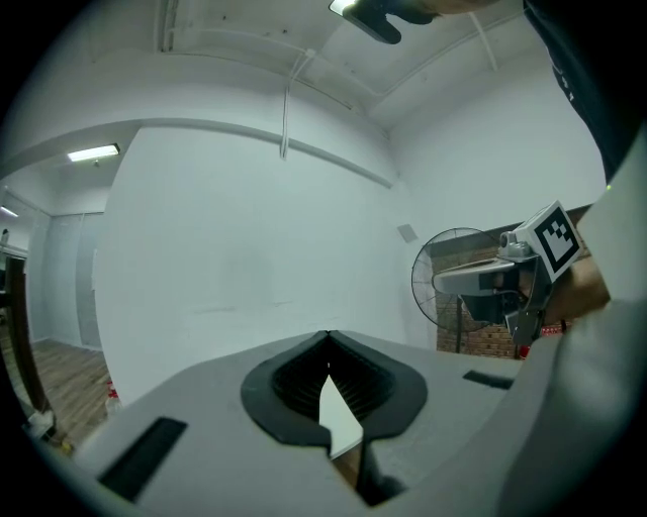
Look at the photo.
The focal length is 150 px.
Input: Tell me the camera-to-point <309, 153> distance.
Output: about 109.3 centimeters
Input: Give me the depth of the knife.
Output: knife not found
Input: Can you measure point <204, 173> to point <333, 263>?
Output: about 97.6 centimeters
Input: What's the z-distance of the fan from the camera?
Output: about 143.3 centimeters
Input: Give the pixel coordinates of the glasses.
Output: no glasses visible
